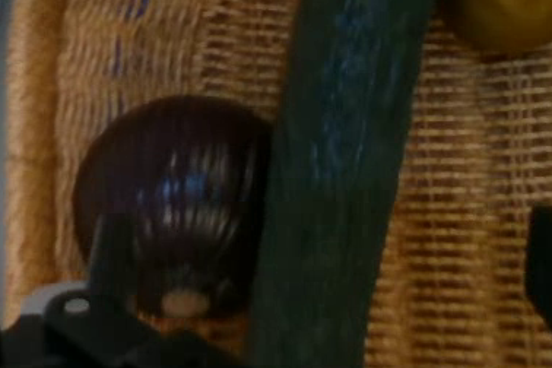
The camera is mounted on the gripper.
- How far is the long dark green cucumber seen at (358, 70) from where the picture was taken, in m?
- about 0.258m
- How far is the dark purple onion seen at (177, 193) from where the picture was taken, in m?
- about 0.280m
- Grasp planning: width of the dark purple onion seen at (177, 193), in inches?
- about 2.5in
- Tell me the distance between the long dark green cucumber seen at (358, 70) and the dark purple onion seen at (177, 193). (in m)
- about 0.069m
